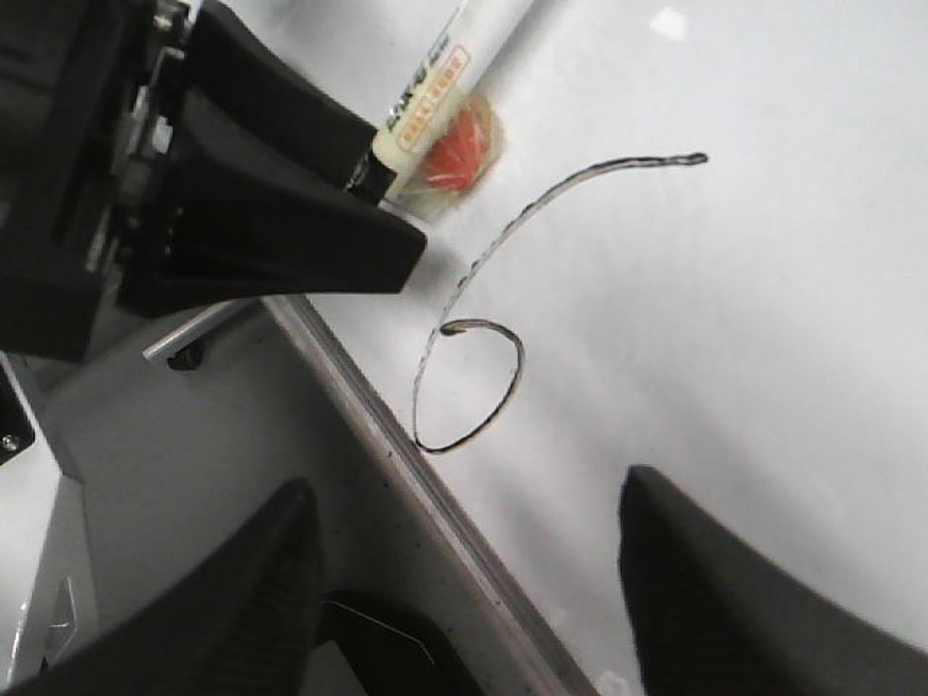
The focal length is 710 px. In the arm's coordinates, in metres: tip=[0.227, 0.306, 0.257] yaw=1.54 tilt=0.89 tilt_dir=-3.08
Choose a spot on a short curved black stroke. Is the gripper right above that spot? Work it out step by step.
Short curved black stroke: pixel (445, 326)
Spot straight below the gripper: (523, 633)
Gap right in the picture ≈ -0.018 m
Gap up in the picture ≈ 0.092 m
Picture right, in the arm's axes = (cos(yaw), sin(yaw)) = (cos(1.54), sin(1.54)) = (0.031, 1.000)
Picture up, in the arm's axes = (-sin(yaw), cos(yaw)) = (-1.000, 0.031)
Move = gap right · picture right + gap up · picture up = -0.018 · (0.031, 1.000) + 0.092 · (-1.000, 0.031) = (-0.093, -0.015) m
Target = tip + move = (0.227, 0.306) + (-0.093, -0.015) = (0.134, 0.291) m
Distance to move = √((-0.093)² + (-0.015)²) = 0.094 m
Lined up (within 0.02 m)? 0.094 ≥ 0.02, so no
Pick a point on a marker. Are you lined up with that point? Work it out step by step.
Marker: pixel (482, 25)
Spot straight below the gripper: (523, 633)
Gap right in the picture ≈ 0.005 m, after correcting for the viewing angle (in raw pixels, the point is left of the landing spot)
Gap up in the picture ≈ 0.138 m
Picture right, in the arm's axes = (cos(yaw), sin(yaw)) = (cos(1.54), sin(1.54)) = (0.031, 1.000)
Picture up, in the arm's axes = (-sin(yaw), cos(yaw)) = (-1.000, 0.031)
Move = gap right · picture right + gap up · picture up = 0.005 · (0.031, 1.000) + 0.138 · (-1.000, 0.031) = (-0.138, 0.009) m
Target = tip + move = (0.227, 0.306) + (-0.138, 0.009) = (0.089, 0.315) m
Distance to move = √((-0.138)² + 0.009²) = 0.138 m
Lined up (within 0.02 m)? 0.138 ≥ 0.02, so no
